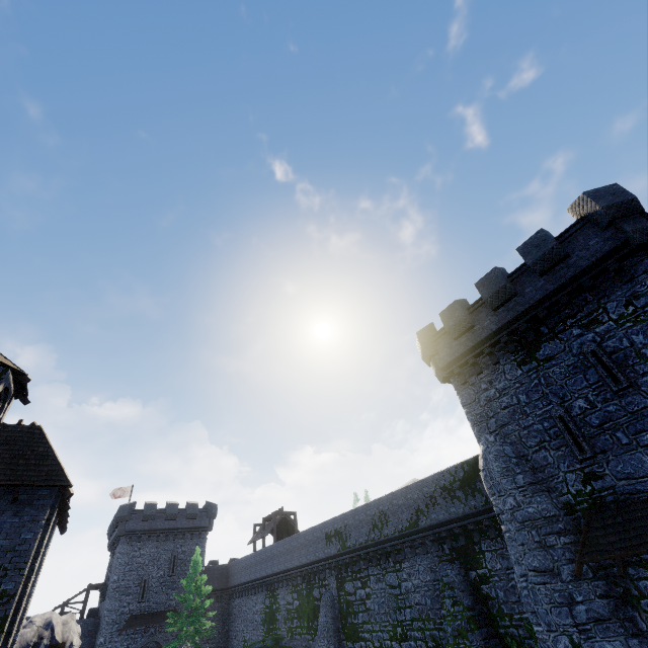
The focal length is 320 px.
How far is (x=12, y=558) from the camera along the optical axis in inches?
463

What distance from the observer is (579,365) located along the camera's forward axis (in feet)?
42.9

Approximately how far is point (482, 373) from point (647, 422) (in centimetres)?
631

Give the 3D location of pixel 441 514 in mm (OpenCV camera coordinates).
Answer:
(7025, 11367, 19297)

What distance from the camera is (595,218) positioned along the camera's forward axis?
43.7ft

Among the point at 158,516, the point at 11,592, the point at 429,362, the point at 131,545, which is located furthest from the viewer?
the point at 158,516

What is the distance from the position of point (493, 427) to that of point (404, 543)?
1181 cm

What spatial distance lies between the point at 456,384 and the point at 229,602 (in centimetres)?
4439

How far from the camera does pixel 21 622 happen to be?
45.0 feet

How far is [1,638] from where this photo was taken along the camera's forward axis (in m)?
10.6

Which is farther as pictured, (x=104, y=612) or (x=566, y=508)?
(x=104, y=612)

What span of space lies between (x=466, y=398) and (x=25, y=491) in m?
20.0

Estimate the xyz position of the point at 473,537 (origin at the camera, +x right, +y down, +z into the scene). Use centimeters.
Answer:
(826, 1179, 1792)

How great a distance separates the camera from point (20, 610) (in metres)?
11.5

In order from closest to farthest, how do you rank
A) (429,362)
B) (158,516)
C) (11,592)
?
(11,592)
(429,362)
(158,516)

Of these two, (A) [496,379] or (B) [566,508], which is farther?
(A) [496,379]

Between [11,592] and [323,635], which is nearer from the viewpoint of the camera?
[11,592]

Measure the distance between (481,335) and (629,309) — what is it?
5.70 m

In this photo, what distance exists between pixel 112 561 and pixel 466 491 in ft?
142

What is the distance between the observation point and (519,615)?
15148 millimetres

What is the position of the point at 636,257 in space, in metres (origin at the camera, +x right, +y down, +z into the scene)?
(11.95, -2.54, 12.40)

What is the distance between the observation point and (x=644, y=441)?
35.9ft

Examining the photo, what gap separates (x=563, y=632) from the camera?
420 inches
